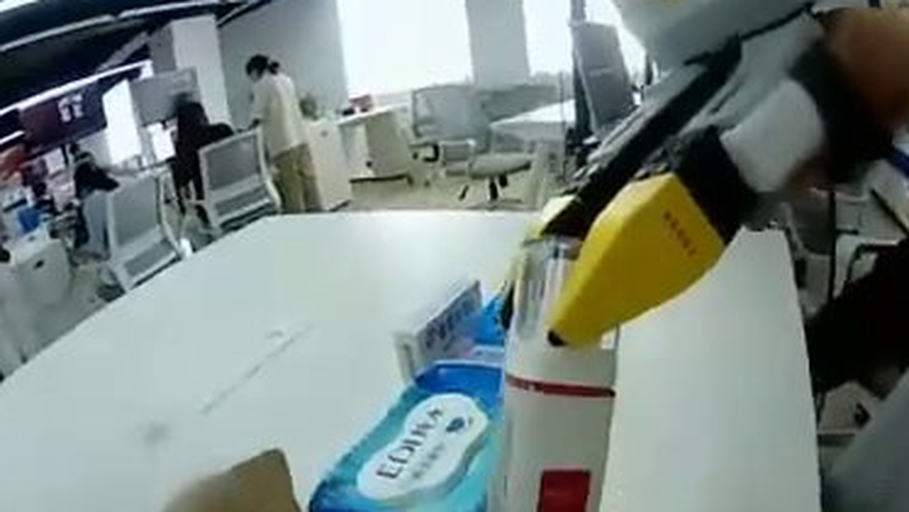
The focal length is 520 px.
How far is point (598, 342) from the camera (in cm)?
13.0
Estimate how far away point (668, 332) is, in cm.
51.8
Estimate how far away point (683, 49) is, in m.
0.166
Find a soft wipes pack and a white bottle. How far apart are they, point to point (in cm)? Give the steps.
Soft wipes pack: at (410, 486), depth ≈ 30.8 cm
White bottle: at (544, 488), depth ≈ 12.9 cm
Offset in the image plane ≈ 9.7 cm
Depth offset = 30.8 − 12.9 = 17.9 cm
Distance = √(offset in the image plane² + depth offset²) = √(9.7² + 17.9²) = 20.4 cm
